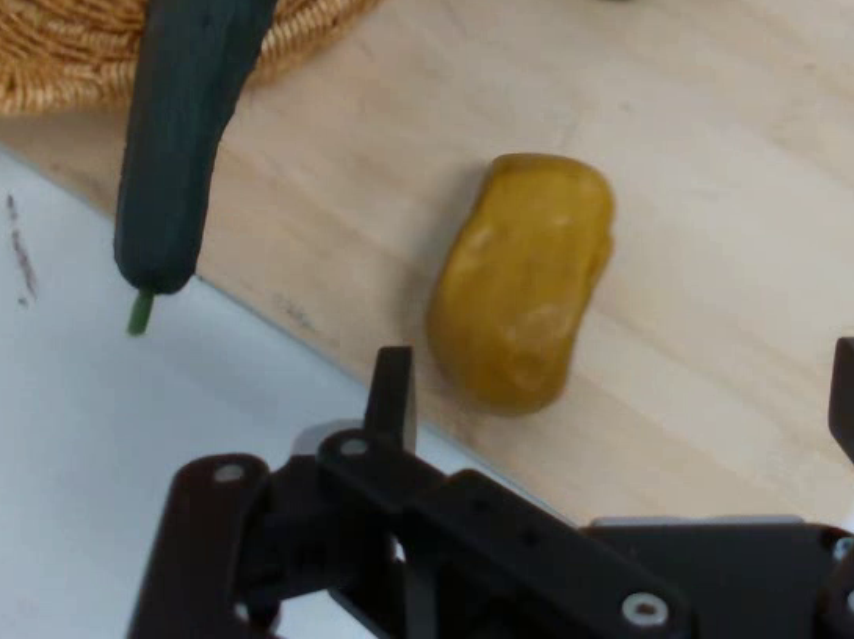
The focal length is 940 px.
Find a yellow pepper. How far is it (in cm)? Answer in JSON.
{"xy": [522, 277], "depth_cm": 30.8}
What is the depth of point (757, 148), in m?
0.378
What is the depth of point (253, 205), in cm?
36.0
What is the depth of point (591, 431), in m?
0.347
